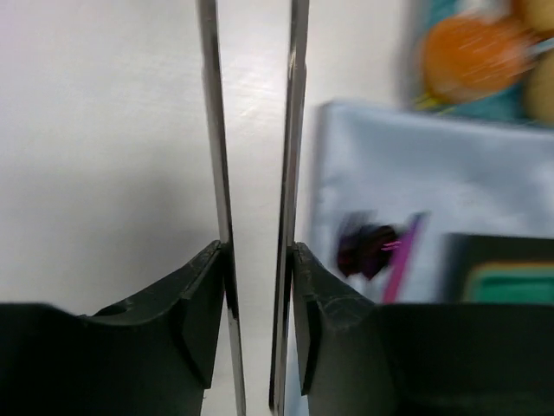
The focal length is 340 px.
From where the picture was taken, the spot at pixel (285,92) is about 22.8 centimeters away.
The straight-line distance between the spot at pixel (102,219) and the spot at pixel (458,55) is 25.3 centimeters.
Of the spot at pixel (241,377) and the spot at pixel (102,219), the camera is farther from the spot at pixel (241,377).
The distance between the camera and the spot at pixel (32,113) comes out to 19.3 centimeters.
In camera coordinates, the spot at pixel (107,104) has a depth of 20.2 centimeters.
Measured from the camera, the spot at pixel (458,55) is 22.0 centimeters away.
The scene depth at the spot at pixel (190,15) is 20.4 centimeters.
